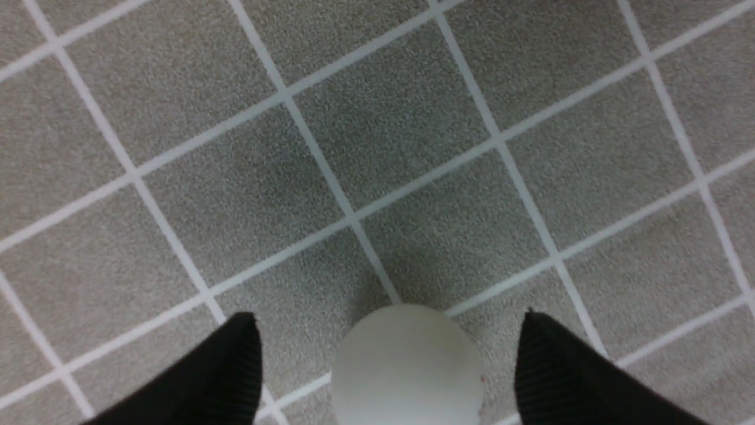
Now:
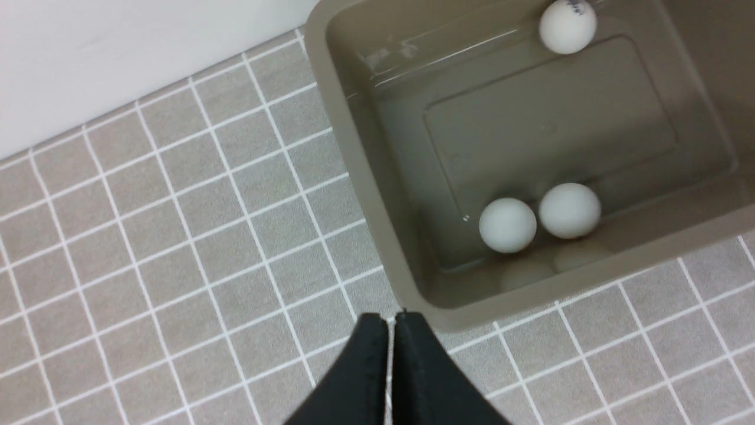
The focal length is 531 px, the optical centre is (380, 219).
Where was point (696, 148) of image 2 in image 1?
out of view
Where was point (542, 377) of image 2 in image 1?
[554, 117]
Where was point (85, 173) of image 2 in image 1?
out of view
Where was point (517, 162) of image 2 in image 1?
out of view
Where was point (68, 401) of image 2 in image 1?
out of view
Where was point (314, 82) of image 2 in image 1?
out of view
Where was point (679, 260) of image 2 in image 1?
out of view
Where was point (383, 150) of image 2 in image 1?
out of view
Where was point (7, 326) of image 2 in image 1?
out of view
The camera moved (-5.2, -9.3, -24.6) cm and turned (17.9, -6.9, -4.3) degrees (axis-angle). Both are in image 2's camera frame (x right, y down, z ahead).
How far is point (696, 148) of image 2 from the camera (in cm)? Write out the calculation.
In image 1: out of view, so can't triangulate
Depth by eye ≈ 40.3 cm
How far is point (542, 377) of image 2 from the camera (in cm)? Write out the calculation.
In image 1: (554, 117)
Lens distortion: small
Corrected for the turn = (554, 117) rotated by (-17.9, 6.9, 4.3) degrees = (628, 300)
Disparity in x = 628 - 542 = 86 px
Pixels from centre = 628 - 380 = 248 px
Depth = (focal length × move right - pixels from centre × move ahead) / disparity = (531 × (-5.2) - 248 × (-24.6)) / 86 = (-2761.2 - (-6100.8)) / 86 = 3339.6 / 86 = 38.8 cm
